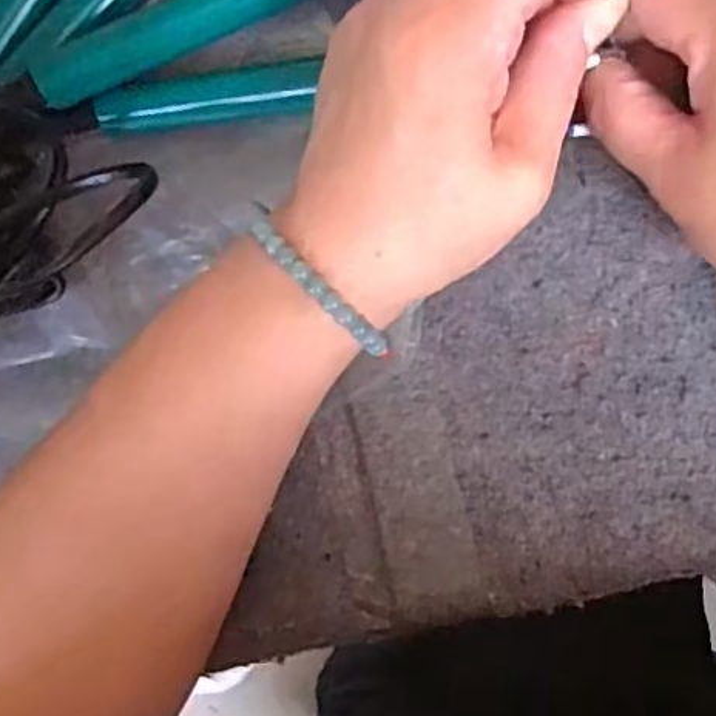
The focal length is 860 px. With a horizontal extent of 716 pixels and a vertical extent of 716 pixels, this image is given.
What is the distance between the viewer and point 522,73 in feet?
0.737

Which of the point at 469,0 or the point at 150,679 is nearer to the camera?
the point at 469,0

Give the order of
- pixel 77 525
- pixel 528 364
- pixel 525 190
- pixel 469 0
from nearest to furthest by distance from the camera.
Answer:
pixel 469 0 → pixel 525 190 → pixel 77 525 → pixel 528 364

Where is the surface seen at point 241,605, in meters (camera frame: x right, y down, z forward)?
(-0.038, 0.084, 0.294)

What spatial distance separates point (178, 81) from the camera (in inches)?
11.83

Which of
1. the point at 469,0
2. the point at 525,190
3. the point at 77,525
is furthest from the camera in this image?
the point at 77,525

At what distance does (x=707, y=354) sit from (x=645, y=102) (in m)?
0.080

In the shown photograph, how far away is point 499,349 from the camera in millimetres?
275

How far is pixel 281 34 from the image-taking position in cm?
29.3

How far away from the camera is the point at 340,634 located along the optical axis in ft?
0.940

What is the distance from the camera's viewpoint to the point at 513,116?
0.223m

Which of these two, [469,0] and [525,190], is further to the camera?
[525,190]

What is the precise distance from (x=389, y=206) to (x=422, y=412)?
3.31 inches

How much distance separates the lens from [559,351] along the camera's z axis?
0.270 m

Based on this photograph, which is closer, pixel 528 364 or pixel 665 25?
pixel 665 25

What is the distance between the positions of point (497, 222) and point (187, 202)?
12.6 centimetres

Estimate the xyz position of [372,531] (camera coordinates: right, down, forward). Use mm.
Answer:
(6, 57, 282)

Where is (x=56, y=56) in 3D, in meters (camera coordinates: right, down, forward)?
(-0.095, -0.097, 0.294)

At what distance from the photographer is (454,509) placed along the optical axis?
275 millimetres

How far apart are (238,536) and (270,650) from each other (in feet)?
0.184

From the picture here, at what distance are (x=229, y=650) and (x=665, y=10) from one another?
0.238 metres

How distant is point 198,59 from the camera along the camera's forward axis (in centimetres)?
29.6

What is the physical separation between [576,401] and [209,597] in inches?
5.05
